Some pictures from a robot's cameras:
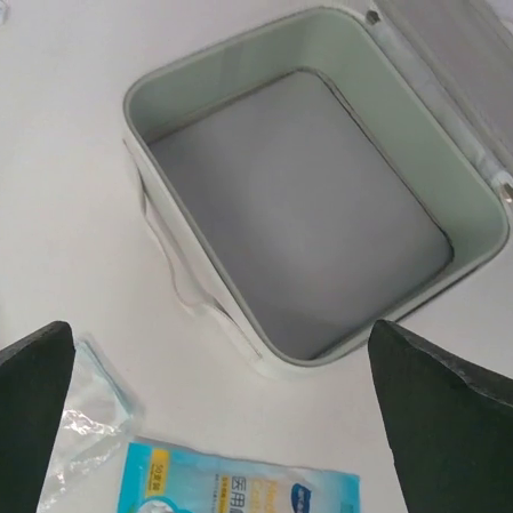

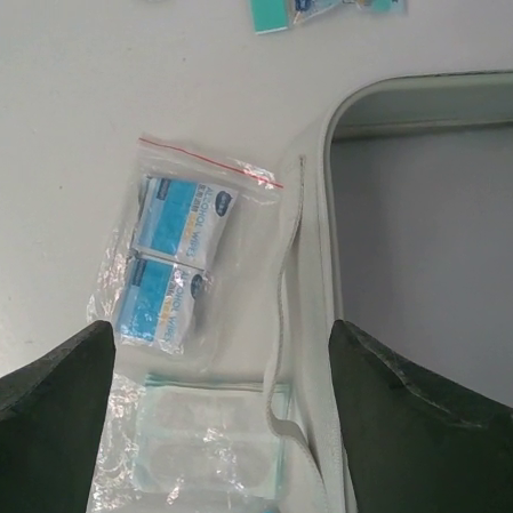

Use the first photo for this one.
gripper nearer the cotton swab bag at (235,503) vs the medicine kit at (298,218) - the cotton swab bag
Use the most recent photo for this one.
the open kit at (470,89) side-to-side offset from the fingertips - 12 cm to the right
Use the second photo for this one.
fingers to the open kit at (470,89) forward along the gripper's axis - 14 cm
